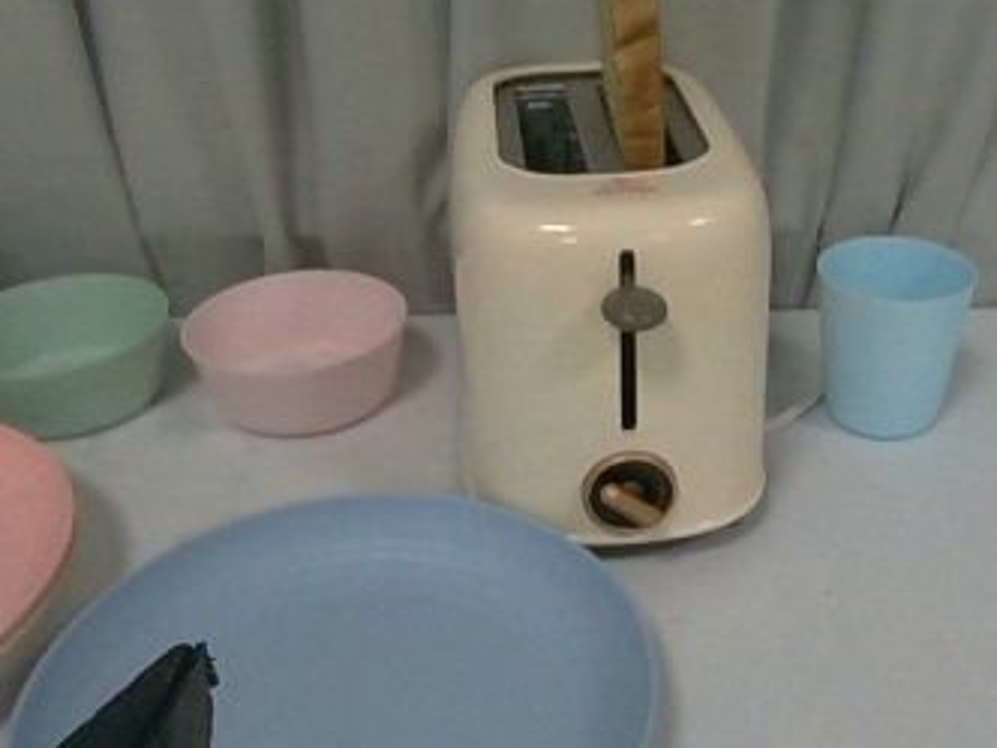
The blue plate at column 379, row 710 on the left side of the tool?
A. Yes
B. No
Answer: A.
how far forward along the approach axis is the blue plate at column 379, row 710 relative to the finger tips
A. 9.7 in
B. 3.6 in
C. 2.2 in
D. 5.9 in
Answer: A.
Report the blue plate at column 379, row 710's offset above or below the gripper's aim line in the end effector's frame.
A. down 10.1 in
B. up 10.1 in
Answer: A.
